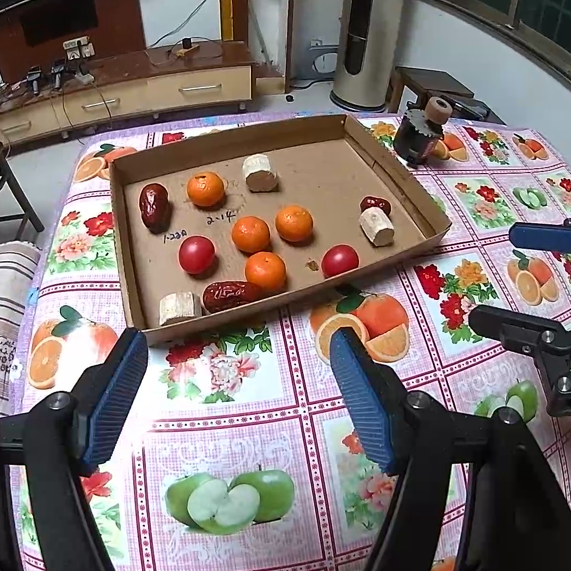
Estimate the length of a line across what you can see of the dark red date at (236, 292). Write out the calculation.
Actual span ≈ 4.3 cm
Endpoints: (202, 301), (256, 287)
Span in the image = sqrt((256 - 202)^2 + (301 - 287)^2) = 56 px
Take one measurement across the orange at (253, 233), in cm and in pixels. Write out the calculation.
Actual span ≈ 3.3 cm
Endpoints: (231, 238), (269, 230)
Span in the image = sqrt((269 - 231)^2 + (238 - 230)^2) = 39 px
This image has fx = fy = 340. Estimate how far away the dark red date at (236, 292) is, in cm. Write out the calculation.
Depth = focal length * actual span / span in the image = 340 * 4.3 / 56 = 26.1 cm
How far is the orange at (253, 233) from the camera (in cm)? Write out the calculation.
Depth = focal length * actual span / span in the image = 340 * 3.3 / 39 = 28.8 cm
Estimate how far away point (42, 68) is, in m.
1.74
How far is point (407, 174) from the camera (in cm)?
32.3
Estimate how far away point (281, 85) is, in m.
2.05
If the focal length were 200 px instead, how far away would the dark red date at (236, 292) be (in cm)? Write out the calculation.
Depth = focal length * actual span / span in the image = 200 * 4.3 / 56 = 15.4 cm
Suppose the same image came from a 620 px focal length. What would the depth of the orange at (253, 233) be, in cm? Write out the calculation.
Depth = focal length * actual span / span in the image = 620 * 3.3 / 39 = 52.5 cm
